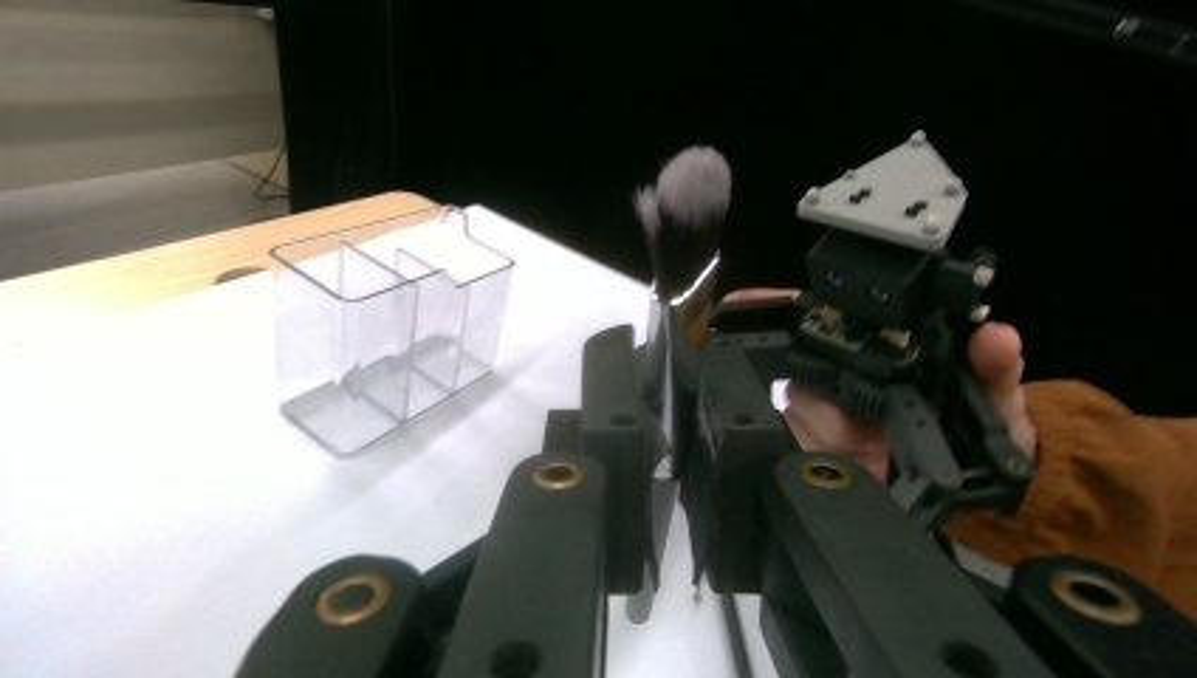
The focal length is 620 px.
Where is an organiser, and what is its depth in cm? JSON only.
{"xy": [393, 286], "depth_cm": 29.7}
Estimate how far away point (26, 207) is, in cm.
127.9
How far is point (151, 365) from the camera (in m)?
0.348
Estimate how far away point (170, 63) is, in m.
1.311
